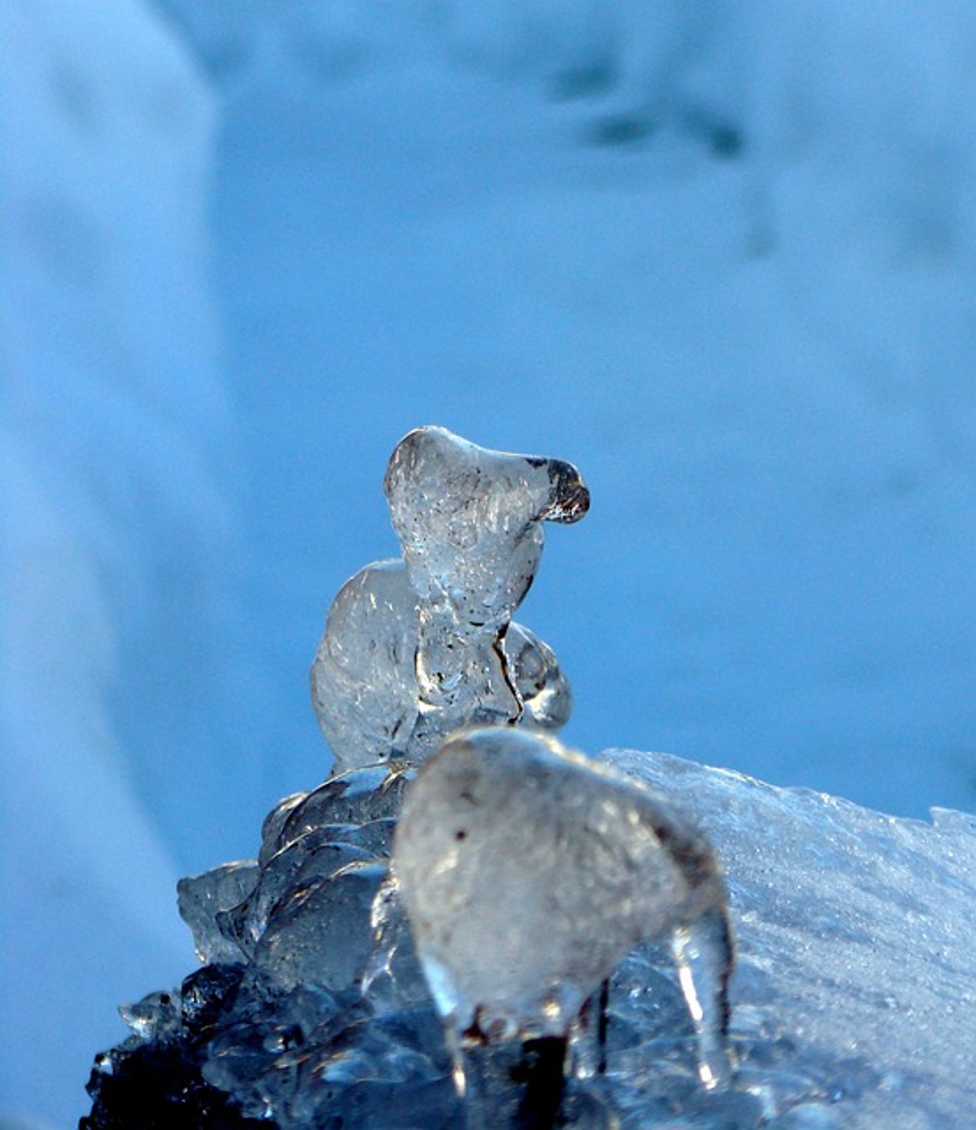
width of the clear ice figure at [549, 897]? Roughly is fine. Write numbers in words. Four centimetres
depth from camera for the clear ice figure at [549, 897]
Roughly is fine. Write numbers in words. Thirty-six centimetres
